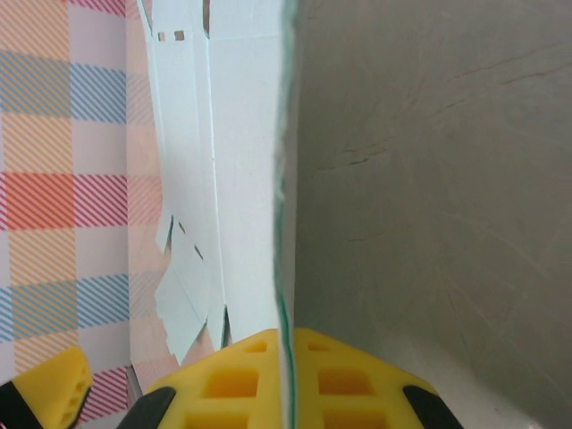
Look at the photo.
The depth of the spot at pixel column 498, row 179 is 8.3 centimetres.
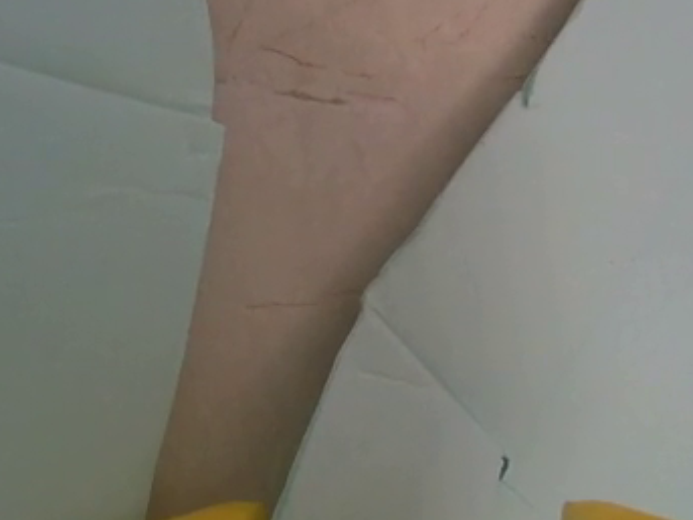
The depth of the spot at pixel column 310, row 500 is 9.7 centimetres.
